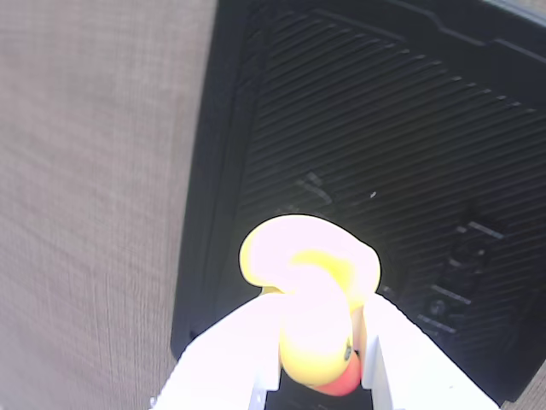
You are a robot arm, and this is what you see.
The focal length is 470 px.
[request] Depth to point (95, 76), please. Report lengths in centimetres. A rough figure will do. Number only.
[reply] 15
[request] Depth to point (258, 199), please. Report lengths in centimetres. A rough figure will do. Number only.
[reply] 14
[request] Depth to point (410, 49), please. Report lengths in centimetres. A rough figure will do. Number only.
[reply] 11
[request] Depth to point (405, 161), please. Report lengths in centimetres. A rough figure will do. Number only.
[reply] 13
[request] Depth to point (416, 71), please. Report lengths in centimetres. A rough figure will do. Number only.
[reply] 11
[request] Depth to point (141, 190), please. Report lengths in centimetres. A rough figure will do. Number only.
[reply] 17
